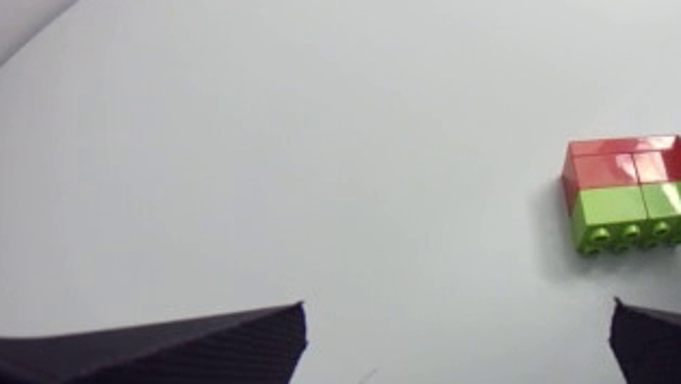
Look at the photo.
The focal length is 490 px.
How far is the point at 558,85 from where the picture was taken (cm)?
28.1 cm
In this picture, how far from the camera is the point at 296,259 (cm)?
27.0 cm
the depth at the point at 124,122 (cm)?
37.1 cm
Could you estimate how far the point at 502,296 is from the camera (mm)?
229 mm
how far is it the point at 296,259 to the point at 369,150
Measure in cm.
7.7 cm
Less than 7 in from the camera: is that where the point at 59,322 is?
no
